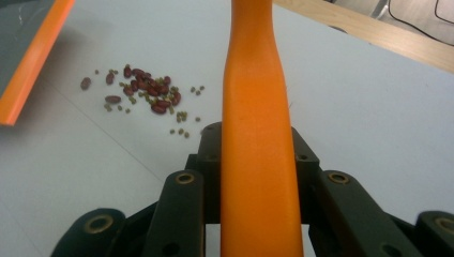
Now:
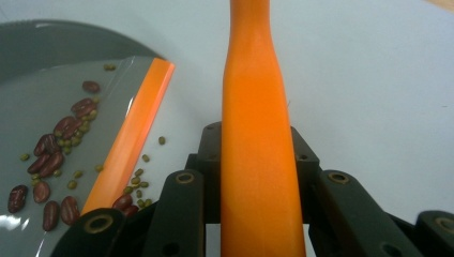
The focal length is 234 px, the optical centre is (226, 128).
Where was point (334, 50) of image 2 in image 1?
[200, 27]
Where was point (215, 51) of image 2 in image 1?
[127, 34]
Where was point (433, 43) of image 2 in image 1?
hidden
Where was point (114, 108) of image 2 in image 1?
[61, 67]
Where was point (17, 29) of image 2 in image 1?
out of view
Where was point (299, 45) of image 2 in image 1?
[179, 26]
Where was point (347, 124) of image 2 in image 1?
[202, 61]
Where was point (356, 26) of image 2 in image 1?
[215, 14]
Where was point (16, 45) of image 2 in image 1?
out of view
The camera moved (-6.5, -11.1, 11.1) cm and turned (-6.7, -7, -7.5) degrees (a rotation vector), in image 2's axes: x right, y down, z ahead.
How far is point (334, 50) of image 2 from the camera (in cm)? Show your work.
In image 1: (200, 27)
Lens distortion: small
With the camera's turn undone = (200, 27) rotated by (6.7, 7, 7.5) degrees = (244, -8)
Shift in x = 244 - 334 = -90 px
Pixels from centre = 244 - 226 = 18 px
Depth = (focal length * move right - pixels from centre * move ahead) / shift = (234 * (-6.5) - 18 * 11.1) / (-90) = (-1521 - 199.8) / (-90) = -1720.8 / (-90) = 19.1 cm
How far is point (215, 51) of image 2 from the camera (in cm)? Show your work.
In image 1: (127, 34)
Lens distortion: small
With the camera's turn undone = (127, 34) rotated by (6.7, 7, 7.5) degrees = (169, -6)
Shift in y = -6 - 51 = -57 px
Pixels from centre = -6 - 128 = -134 px
Depth = (focal length * move down - pixels from centre * move ahead) / shift = (234 * (-11.1) - (-134) * 11.1) / (-57) = (-2597.4 - (-1487.4)) / (-57) = -1110 / (-57) = 19.5 cm
